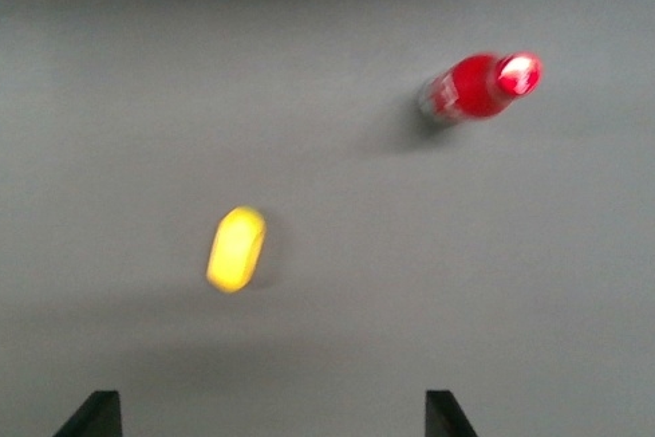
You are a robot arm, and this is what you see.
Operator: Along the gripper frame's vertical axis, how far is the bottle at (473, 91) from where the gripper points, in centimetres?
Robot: up 12.1 centimeters
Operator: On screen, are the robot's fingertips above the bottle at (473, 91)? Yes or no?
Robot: no
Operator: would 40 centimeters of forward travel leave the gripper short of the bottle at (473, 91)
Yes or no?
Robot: no
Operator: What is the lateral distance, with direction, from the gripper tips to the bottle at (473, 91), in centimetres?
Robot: right 13.7 centimeters
